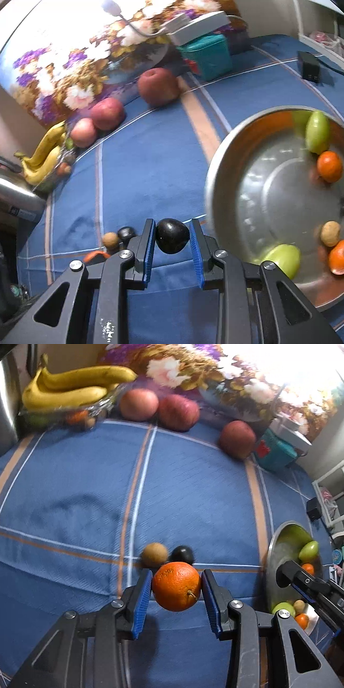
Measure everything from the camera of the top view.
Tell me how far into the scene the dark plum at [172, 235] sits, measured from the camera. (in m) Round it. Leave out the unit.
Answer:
0.11
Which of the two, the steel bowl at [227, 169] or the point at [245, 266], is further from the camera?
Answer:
steel bowl at [227, 169]
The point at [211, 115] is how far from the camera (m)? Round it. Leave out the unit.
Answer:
0.24
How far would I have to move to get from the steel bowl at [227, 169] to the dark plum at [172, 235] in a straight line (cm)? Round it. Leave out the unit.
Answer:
10
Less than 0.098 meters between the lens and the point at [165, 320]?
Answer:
no
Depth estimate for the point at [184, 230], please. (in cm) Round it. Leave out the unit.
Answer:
11
